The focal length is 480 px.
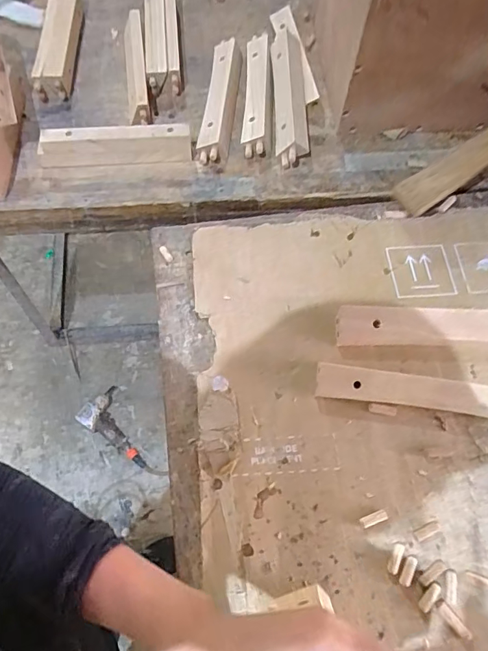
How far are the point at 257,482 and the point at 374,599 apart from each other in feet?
0.528

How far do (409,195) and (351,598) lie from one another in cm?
52.1

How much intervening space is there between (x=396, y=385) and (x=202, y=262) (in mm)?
295

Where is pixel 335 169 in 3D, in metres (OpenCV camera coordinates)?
(0.138, -0.237, 0.756)

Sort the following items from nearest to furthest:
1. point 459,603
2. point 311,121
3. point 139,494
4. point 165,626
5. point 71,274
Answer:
point 165,626 → point 459,603 → point 311,121 → point 139,494 → point 71,274

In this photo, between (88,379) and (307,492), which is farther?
(88,379)

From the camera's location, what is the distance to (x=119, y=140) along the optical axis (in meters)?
0.711

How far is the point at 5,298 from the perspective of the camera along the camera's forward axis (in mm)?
1492

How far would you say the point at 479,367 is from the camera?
0.597 m

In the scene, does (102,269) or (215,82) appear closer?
(215,82)

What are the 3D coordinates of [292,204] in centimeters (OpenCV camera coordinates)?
(7.2, -18.1, 73.6)

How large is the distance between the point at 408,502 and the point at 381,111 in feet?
1.875

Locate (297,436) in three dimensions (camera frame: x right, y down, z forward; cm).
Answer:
(6.1, 12.8, 54.7)

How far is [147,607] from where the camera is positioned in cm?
29.1

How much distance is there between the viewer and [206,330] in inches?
23.89

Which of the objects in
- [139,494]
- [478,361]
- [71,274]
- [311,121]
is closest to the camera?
[478,361]

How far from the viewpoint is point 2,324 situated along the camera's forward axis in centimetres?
144.1

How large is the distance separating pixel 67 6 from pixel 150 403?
3.033 ft

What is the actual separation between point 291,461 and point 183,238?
0.336m

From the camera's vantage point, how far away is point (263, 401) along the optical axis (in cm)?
56.6

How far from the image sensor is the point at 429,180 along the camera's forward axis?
0.689 metres

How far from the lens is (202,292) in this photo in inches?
24.91

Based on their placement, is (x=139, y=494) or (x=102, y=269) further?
(x=102, y=269)
